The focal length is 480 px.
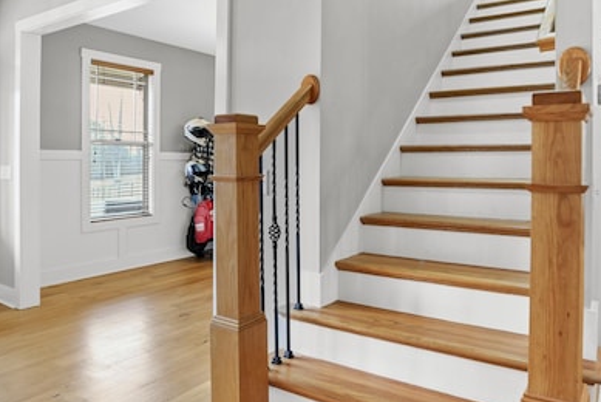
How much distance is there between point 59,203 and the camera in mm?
5217

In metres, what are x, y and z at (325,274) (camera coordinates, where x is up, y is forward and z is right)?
(-0.34, 2.30, 0.13)

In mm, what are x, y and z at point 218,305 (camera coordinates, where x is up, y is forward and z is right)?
(-380, 1869, -291)

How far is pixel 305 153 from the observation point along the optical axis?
2228 mm

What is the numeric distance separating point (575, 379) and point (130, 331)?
3.22m

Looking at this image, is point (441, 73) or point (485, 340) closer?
point (485, 340)

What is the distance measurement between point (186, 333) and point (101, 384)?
2.60 ft

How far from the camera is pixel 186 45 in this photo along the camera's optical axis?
6022 mm

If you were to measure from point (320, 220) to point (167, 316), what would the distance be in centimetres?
231

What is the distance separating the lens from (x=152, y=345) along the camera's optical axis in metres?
3.47

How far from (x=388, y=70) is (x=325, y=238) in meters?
1.12

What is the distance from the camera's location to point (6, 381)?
3.06 m

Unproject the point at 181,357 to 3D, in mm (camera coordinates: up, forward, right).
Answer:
(-979, 3246, -728)

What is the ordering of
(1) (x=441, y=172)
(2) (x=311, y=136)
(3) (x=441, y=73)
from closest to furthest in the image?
1. (2) (x=311, y=136)
2. (1) (x=441, y=172)
3. (3) (x=441, y=73)

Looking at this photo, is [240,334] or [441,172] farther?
[441,172]

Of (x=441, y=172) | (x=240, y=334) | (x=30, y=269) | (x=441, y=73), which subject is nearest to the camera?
(x=240, y=334)

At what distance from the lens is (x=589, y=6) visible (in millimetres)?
1720

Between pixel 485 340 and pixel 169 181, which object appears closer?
pixel 485 340

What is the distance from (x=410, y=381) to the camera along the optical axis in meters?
1.89

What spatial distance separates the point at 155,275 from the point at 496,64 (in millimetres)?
4052

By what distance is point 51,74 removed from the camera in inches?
199

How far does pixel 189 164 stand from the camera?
613 cm

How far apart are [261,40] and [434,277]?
4.55 feet
